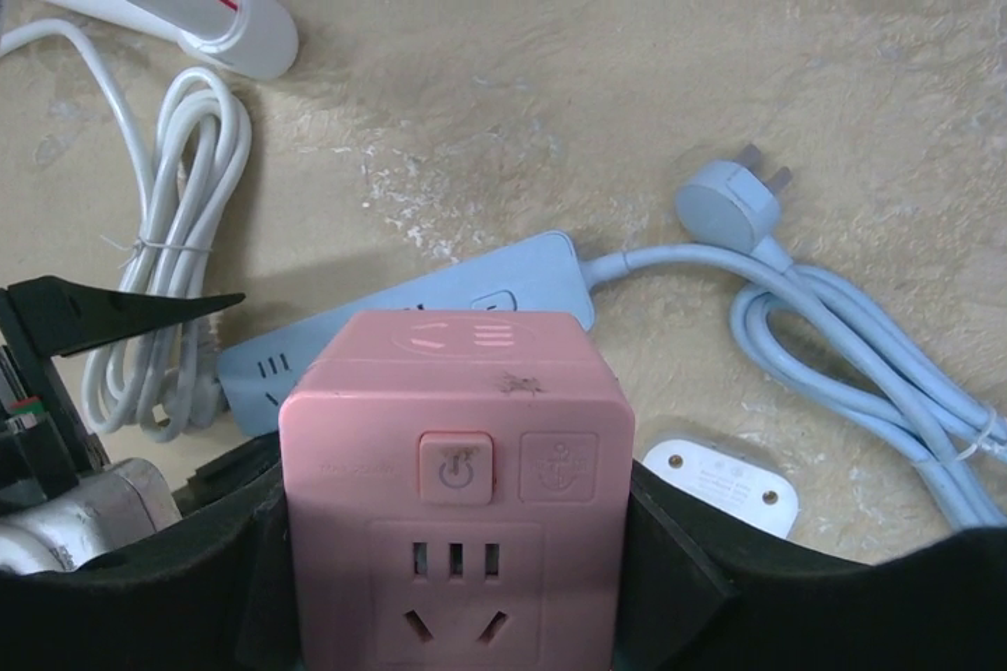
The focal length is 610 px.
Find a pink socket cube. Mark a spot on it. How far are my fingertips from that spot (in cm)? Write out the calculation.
Where the fingertips would meet: pixel (460, 451), depth ~ 14.8 cm
Pink socket cube: pixel (459, 415), depth ~ 9.6 cm
Forward = object depth - fingertip depth = 9.6 - 14.8 = -5.2 cm
Right of the fingertips ~ 0.0 cm
Down from the fingertips ~ -1.5 cm
Total distance = sqrt(forward**2 + right**2 + down**2) = sqrt((-5.2)**2 + 0.0**2 + (-1.5)**2) = 5.4 cm
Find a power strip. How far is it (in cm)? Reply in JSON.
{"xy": [525, 278], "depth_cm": 24.6}
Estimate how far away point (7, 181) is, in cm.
32.7
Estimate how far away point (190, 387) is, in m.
0.277
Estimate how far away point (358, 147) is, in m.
0.280
